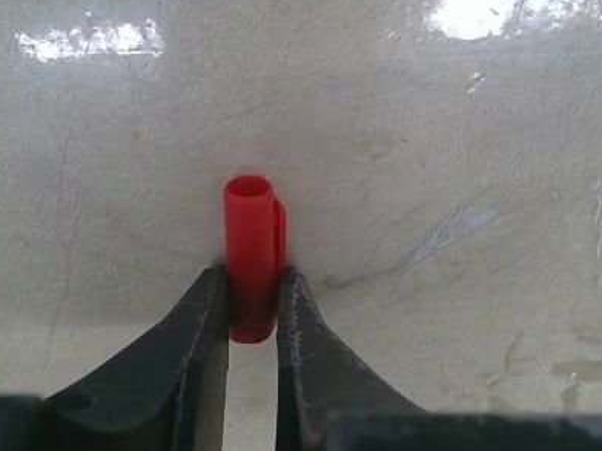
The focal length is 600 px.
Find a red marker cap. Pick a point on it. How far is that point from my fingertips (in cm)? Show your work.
Where the fingertips would meet: at (254, 280), depth ≈ 14.8 cm
Red marker cap: at (255, 229), depth ≈ 13.3 cm
Forward = object depth - fingertip depth = 13.3 - 14.8 = -1.5 cm
Right of the fingertips ≈ 0.1 cm
Down from the fingertips ≈ -1.4 cm
Straight-line distance = sqrt(forward^2 + right^2 + down^2) = sqrt((-1.5)^2 + 0.1^2 + (-1.4)^2) = 2.1 cm
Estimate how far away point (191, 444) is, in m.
0.084
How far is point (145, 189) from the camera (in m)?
0.139
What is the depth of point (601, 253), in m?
0.149
